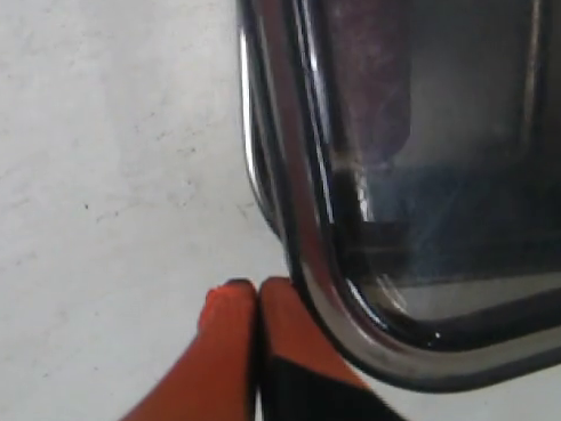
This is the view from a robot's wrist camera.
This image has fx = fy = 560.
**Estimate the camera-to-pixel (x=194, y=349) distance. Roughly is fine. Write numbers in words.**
Nine centimetres.

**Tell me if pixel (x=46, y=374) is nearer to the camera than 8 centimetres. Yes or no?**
No.

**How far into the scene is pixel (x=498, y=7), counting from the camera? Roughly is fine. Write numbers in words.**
Nineteen centimetres.

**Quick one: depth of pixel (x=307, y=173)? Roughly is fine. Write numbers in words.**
Twelve centimetres.

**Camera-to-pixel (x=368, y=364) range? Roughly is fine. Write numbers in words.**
Thirteen centimetres.

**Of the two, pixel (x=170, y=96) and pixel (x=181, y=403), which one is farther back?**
Pixel (x=170, y=96).

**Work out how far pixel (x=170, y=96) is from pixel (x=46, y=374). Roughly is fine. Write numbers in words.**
Ten centimetres.

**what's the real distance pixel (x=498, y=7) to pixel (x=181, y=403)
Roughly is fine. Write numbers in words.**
Seventeen centimetres.

